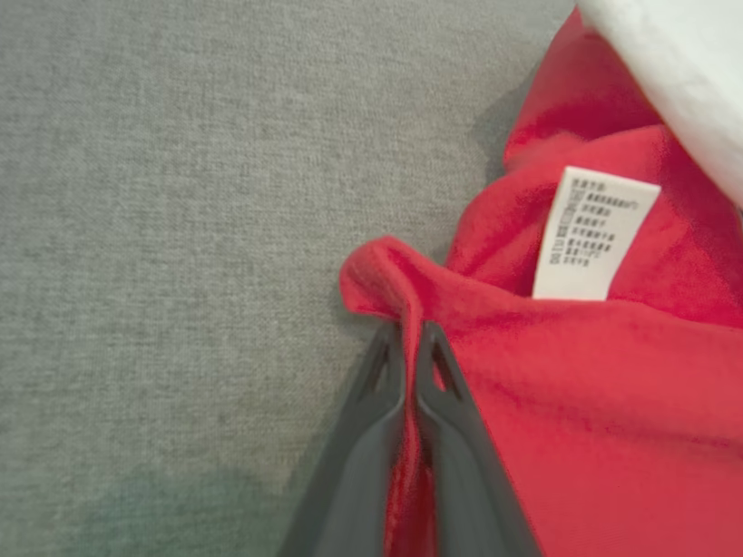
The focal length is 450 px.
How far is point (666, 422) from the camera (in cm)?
11.9
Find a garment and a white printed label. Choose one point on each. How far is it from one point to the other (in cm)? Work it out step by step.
Garment: pixel (716, 438), depth ≈ 12.3 cm
White printed label: pixel (602, 202), depth ≈ 10.4 cm
Offset across the image ≈ 7.4 cm
Depth offset = 12.3 - 10.4 = 1.9 cm
Total distance = sqrt(offset across the image^2 + depth offset^2) = sqrt(7.4^2 + 1.9^2) = 7.6 cm
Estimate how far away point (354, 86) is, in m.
0.151
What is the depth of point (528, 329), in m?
0.115
